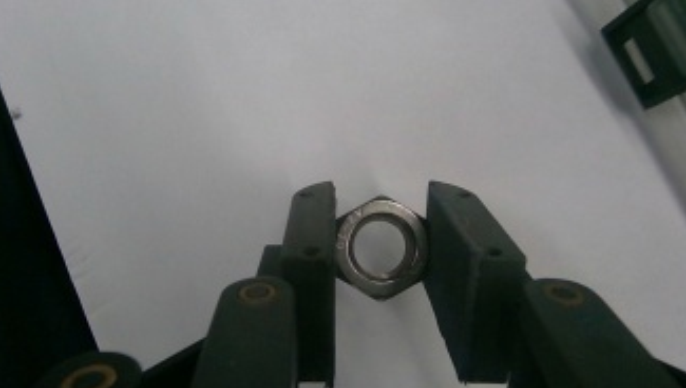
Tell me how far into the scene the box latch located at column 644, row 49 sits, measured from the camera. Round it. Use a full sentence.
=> The camera is separated from the box latch located at column 644, row 49 by 12 centimeters.
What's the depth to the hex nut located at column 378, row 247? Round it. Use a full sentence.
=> Relative to the camera, the hex nut located at column 378, row 247 sits at a depth of 12 centimeters.
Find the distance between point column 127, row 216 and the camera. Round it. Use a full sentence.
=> The picture puts point column 127, row 216 at a depth of 13 centimeters.
